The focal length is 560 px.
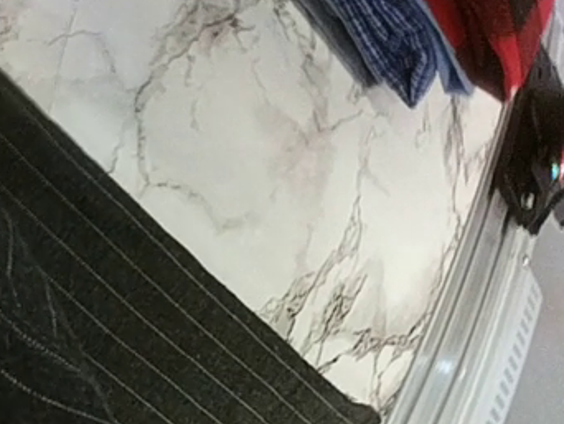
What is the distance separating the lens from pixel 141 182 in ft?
0.69

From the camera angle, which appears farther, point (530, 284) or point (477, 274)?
point (530, 284)

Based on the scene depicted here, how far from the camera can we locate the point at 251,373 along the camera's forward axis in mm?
218

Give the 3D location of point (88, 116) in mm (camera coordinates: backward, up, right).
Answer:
(-199, 37, -72)

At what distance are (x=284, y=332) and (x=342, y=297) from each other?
4.0 cm

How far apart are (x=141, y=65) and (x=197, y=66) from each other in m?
0.03

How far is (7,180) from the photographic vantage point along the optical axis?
167mm

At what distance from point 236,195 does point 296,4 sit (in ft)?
0.37

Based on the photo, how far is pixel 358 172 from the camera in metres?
0.29

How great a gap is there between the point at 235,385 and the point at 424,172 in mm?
182

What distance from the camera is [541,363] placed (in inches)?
16.48

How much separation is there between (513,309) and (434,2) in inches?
9.64

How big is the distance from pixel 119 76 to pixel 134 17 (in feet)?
0.10

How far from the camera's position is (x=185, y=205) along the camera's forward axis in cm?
22.1

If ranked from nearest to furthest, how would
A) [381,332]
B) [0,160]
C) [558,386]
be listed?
[0,160]
[381,332]
[558,386]

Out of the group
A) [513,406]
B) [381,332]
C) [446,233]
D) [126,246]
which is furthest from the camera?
[513,406]

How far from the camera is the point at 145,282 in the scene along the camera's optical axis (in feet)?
0.64

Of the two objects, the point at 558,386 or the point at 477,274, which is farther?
the point at 558,386

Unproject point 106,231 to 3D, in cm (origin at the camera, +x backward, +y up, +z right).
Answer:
(-18.7, -0.6, -6.1)

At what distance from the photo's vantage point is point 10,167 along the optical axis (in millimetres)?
169

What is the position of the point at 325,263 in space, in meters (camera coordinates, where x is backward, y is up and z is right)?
(-0.266, -0.024, 0.021)

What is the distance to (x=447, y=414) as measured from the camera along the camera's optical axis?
0.32 meters

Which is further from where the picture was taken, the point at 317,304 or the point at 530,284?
the point at 530,284
